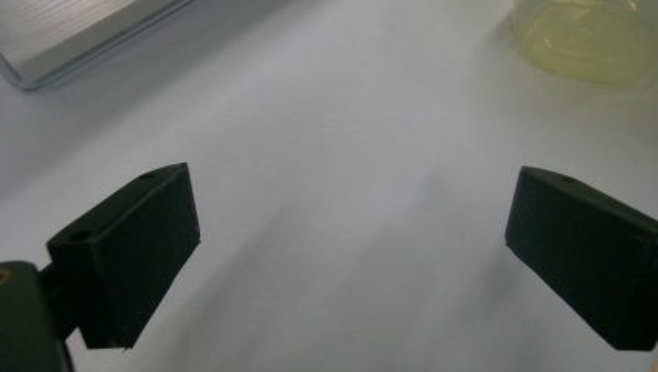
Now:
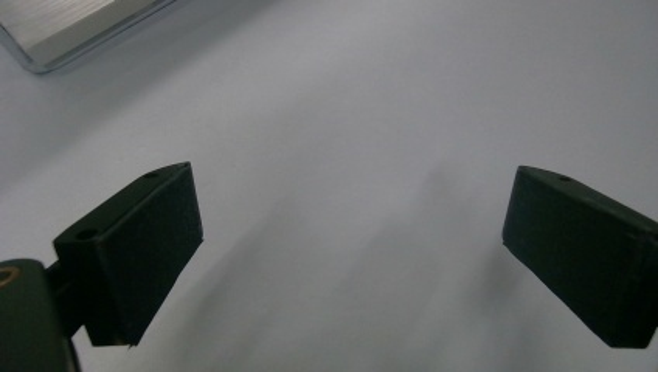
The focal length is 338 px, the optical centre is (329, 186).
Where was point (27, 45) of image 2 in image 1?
[16, 63]
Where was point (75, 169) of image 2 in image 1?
[62, 186]
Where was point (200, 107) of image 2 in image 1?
[189, 123]
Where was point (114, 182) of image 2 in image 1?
[100, 198]
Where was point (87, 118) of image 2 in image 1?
[75, 134]
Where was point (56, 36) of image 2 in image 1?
[45, 53]
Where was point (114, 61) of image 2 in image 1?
[103, 77]
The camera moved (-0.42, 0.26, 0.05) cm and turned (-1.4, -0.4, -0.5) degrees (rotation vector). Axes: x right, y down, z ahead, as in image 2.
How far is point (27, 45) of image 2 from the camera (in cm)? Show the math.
In image 1: (16, 63)
Lens distortion: small
With the camera's turn undone = (16, 63) rotated by (1.4, 0.4, 0.5) degrees = (19, 52)
Disparity in x = 19 − 27 = -8 px, too small to triangulate
Estimated depth ≈ 14.3 cm
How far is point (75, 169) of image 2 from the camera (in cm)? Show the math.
In image 1: (62, 186)
Lens distortion: small
With the camera's turn undone = (62, 186) rotated by (1.4, 0.4, 0.5) degrees = (66, 175)
Disparity in x = 66 − 75 = -9 px, too small to triangulate
Estimated depth ≈ 13.4 cm
